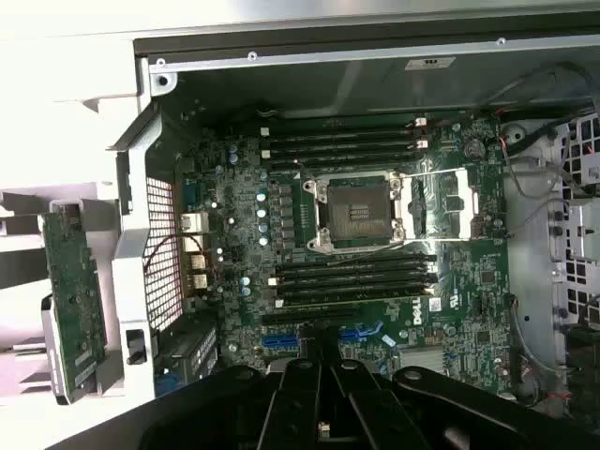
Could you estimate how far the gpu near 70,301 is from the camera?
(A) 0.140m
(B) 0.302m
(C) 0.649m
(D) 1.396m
B

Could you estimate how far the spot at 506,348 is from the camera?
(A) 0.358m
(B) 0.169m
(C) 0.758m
A

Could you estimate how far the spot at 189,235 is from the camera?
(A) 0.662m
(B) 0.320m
B

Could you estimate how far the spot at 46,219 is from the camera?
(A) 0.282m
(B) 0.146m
A

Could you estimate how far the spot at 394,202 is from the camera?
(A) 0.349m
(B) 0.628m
A

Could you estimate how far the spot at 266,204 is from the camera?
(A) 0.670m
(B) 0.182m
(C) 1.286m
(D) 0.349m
D

